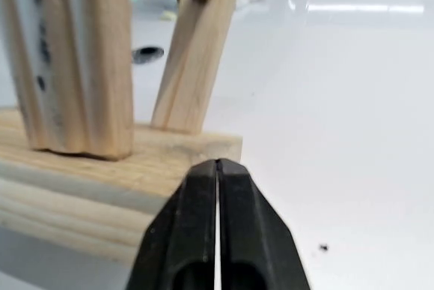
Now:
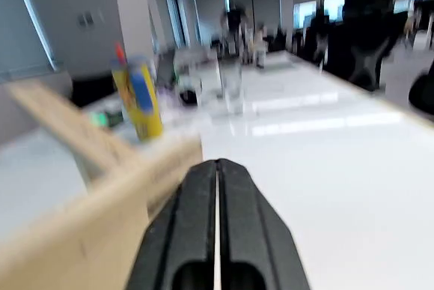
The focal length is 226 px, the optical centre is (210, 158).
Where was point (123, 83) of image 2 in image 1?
out of view
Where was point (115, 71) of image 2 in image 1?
out of view
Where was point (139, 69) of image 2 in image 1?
out of view
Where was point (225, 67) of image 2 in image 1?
out of view
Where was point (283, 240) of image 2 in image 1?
on the gripper
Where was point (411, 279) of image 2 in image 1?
out of view
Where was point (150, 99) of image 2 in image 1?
out of view
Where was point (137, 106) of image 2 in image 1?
out of view
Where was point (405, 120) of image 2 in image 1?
out of view
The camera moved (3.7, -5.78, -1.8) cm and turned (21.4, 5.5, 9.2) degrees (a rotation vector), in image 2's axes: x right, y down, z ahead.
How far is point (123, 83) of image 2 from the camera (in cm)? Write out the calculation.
Same point in image 1: out of view, so can't triangulate
Depth by eye ~ 53.3 cm
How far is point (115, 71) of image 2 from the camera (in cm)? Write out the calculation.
Same point in image 1: out of view, so can't triangulate
Depth by eye ~ 52.8 cm
